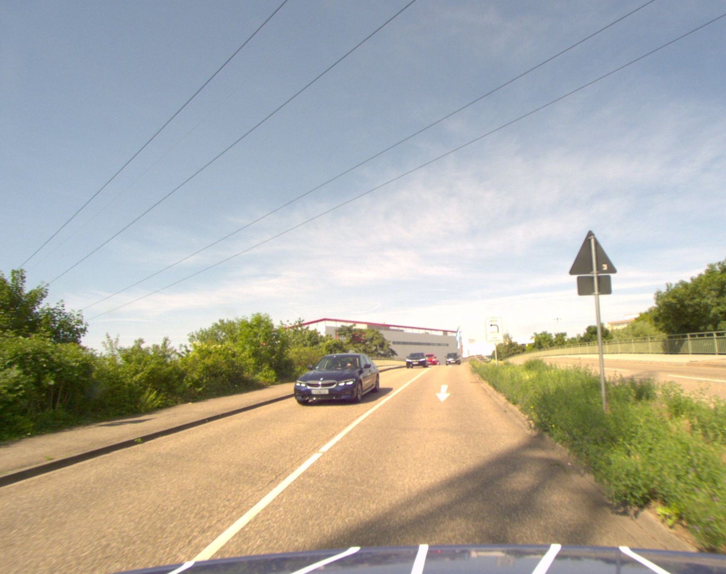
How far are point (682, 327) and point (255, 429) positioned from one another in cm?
2453

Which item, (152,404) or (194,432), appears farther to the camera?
(152,404)

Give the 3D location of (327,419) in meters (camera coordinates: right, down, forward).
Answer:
(-0.81, 3.19, 9.24)

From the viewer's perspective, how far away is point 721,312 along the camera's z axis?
57.8 ft

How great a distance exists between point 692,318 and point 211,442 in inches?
969

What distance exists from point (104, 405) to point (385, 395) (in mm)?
7857

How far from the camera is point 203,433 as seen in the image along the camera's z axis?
8478mm

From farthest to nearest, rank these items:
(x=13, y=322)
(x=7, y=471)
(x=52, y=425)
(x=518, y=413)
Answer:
(x=13, y=322) → (x=52, y=425) → (x=518, y=413) → (x=7, y=471)

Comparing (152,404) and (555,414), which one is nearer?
(555,414)

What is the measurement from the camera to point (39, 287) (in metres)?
19.9

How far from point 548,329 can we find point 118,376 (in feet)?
245

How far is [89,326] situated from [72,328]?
64cm

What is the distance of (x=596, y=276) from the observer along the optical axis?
234 inches

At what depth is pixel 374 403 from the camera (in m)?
11.5

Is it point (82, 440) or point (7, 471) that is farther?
point (82, 440)

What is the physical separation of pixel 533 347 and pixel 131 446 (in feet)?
244

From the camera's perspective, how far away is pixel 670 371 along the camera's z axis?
42.2ft

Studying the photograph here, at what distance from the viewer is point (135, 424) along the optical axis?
31.3 feet

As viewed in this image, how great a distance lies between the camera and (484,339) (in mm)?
19955

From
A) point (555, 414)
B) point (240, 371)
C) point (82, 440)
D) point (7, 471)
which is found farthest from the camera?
point (240, 371)

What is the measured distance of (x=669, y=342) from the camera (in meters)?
21.4

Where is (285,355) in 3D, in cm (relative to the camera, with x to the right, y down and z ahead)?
(-373, 357, 2046)

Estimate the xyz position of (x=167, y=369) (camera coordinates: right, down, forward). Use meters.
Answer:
(-6.27, 2.83, 13.73)
